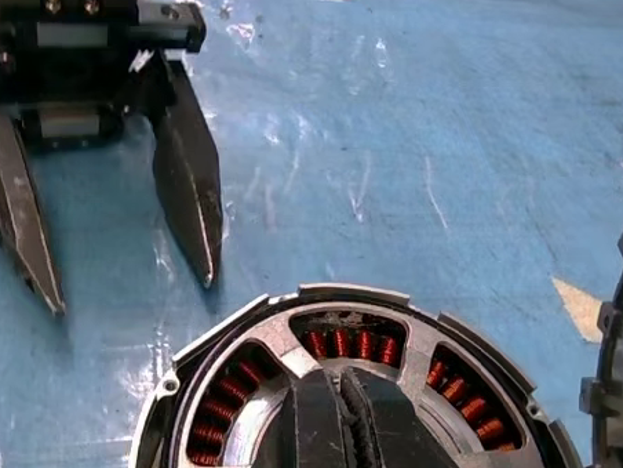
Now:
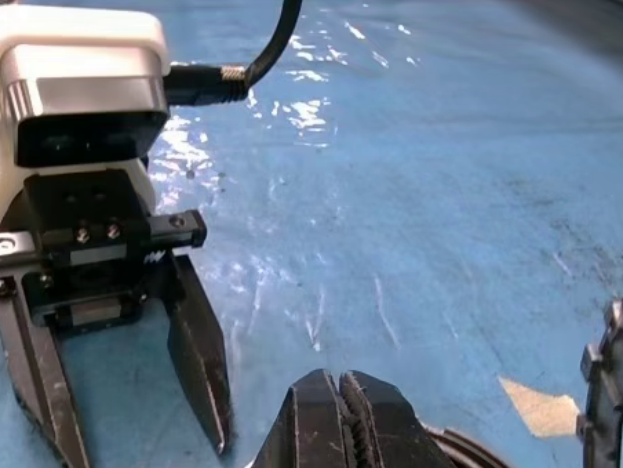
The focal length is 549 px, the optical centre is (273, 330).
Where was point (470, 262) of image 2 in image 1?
[529, 154]
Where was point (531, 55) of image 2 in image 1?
out of view
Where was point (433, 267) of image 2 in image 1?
[489, 152]
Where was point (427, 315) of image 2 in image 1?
[481, 202]
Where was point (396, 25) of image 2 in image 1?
out of view
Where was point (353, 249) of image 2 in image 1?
[404, 120]
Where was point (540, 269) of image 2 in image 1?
[603, 172]
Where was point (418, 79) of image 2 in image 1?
out of view
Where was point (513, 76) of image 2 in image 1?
out of view
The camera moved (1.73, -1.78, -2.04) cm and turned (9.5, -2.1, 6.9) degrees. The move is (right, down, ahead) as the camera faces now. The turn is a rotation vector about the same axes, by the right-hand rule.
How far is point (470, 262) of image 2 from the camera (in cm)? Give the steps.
Match in image 1: (529, 154)
Lens distortion: small
With the camera's turn undone = (529, 154) rotated by (-9.5, 2.1, -6.9) degrees = (525, 218)
Disparity in x = 525 − 470 = 55 px
Pixels from centre = 525 − 273 = 252 px
Depth = (focal length × move right − pixels from centre × move ahead) / disparity = (549 × 1.73 − 252 × (-2.04)) / 55 = (949.77 − (-514.08)) / 55 = 1463.85 / 55 = 26.6 cm
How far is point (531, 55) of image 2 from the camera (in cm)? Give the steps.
Match in image 1: out of view, so can't triangulate
Depth by eye ≈ 47.3 cm
